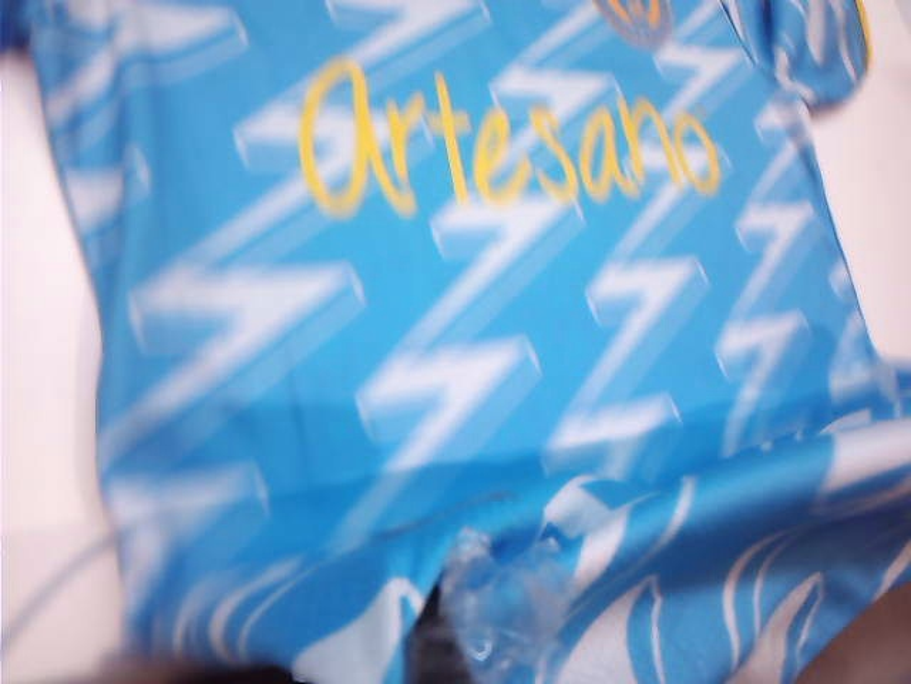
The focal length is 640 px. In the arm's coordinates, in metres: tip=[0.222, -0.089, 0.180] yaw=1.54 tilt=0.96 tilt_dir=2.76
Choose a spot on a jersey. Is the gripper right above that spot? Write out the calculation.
Jersey: at (470, 285)
Where the gripper would land: (234, 593)
Offset right in the picture: about 0.087 m
Offset up in the picture: about 0.141 m
Picture right, in the arm's axes = (cos(yaw), sin(yaw)) = (cos(1.54), sin(1.54)) = (0.031, 1.000)
Picture up, in the arm's axes = (-sin(yaw), cos(yaw)) = (-1.000, 0.031)
Move = offset right * picture right + offset up * picture up = 0.087 * (0.031, 1.000) + 0.141 * (-1.000, 0.031) = (-0.138, 0.091) m
Target = tip + move = (0.222, -0.089) + (-0.138, 0.091) = (0.084, 0.002) m
Length of the move = sqrt((-0.138)^2 + 0.091^2) = 0.165 m
Lined up (within 0.02 m)? 0.165 >= 0.02, so no
